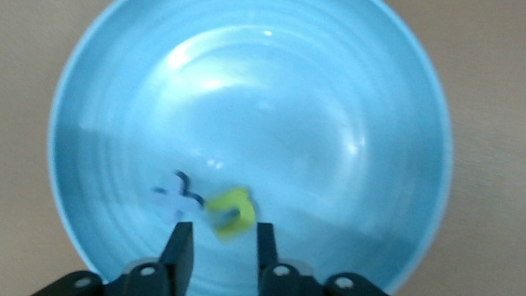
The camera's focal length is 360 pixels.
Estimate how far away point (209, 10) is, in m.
0.19
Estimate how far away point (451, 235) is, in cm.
20.6
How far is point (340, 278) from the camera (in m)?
0.11
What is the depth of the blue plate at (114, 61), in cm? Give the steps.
Real size ≈ 19.9 cm
Edges: (55, 199), (437, 81)
Size in the image = sqrt((437 - 55)^2 + (199 - 81)^2) = 400 px
Distance = focal length * real size / size in the image = 360 * 19.9 / 400 = 17.9 cm
